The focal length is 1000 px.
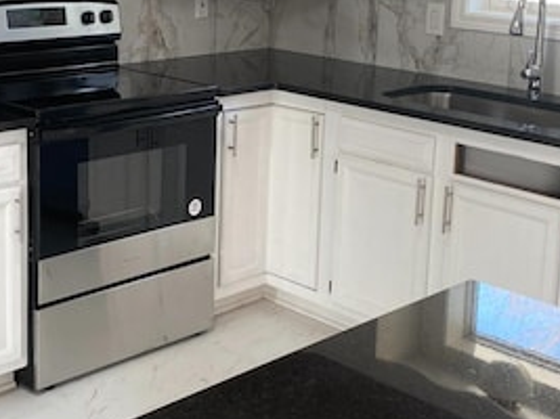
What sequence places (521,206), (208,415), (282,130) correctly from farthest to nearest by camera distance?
1. (282,130)
2. (521,206)
3. (208,415)

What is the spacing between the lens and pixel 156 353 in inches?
143

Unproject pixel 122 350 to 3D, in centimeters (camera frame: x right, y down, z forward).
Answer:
(-54, 48, 347)

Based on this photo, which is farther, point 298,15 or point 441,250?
point 298,15

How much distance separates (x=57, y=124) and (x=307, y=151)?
1.08m

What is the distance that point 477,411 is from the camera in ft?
4.40

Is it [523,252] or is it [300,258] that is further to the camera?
[300,258]

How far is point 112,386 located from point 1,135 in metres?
0.96

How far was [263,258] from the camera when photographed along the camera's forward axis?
399 cm

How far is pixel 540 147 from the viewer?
3042 millimetres

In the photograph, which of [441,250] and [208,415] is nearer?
[208,415]

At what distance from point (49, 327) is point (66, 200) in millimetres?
421

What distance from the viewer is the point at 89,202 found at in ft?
10.5

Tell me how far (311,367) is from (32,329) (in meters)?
1.94

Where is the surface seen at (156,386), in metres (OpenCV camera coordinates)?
(-0.42, 0.59, 3.39)

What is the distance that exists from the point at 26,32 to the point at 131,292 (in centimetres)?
100

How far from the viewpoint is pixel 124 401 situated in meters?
3.28

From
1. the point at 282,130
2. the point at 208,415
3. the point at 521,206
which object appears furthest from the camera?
the point at 282,130

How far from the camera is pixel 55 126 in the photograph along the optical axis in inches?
119

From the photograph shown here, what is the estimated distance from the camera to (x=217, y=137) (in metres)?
3.57

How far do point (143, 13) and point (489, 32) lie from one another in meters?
1.35

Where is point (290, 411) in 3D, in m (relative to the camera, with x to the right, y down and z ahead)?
(0.01, 0.26, 1.31)

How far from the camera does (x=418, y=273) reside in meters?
3.51
